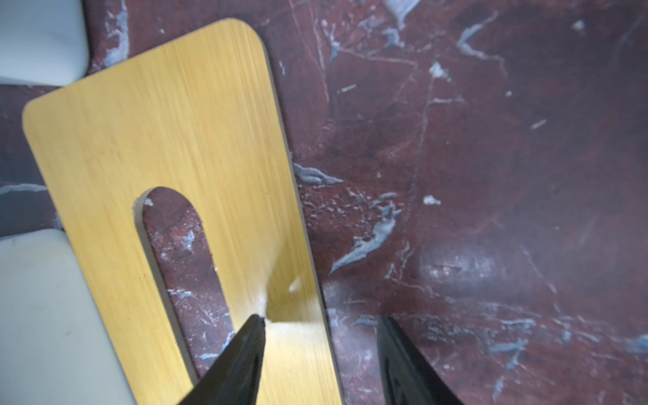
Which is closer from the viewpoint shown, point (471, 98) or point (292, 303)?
point (471, 98)

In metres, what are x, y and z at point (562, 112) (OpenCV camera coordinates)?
(0.074, -0.024, 0.069)

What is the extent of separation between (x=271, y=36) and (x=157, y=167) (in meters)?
0.071

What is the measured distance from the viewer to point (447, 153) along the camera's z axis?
7.8 cm

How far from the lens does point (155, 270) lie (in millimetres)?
115

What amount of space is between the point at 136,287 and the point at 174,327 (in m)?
0.028

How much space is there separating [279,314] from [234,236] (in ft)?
0.129

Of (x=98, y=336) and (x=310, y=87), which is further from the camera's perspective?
(x=98, y=336)

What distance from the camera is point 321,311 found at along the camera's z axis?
0.099 meters

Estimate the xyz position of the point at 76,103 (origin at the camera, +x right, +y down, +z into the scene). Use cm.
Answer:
(-10.8, -4.0, 10.1)

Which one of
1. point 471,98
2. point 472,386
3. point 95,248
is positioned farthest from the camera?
point 95,248

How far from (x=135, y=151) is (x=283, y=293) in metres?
0.088

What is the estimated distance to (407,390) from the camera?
2.42 inches

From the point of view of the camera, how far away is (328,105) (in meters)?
0.082

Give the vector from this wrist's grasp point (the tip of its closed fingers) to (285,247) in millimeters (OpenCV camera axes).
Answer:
(-15, -32, 1)

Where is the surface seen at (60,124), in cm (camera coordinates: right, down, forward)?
(-11.9, -3.2, 10.5)

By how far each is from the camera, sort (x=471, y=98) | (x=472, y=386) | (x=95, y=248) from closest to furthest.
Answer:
(x=471, y=98) < (x=472, y=386) < (x=95, y=248)

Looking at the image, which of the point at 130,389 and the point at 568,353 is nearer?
the point at 568,353

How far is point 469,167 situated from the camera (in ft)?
0.253

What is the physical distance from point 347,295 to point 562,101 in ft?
0.309

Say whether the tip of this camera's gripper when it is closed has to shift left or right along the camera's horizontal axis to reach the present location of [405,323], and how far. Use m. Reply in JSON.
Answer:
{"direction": "right", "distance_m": 0.035}

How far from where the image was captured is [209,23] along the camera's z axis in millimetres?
85

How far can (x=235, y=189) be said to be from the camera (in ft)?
0.313

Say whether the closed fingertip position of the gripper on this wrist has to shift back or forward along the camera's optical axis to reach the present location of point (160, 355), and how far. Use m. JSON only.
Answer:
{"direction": "forward", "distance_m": 0.030}

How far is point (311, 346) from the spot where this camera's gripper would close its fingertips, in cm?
1.5

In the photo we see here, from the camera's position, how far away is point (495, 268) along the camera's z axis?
0.271ft
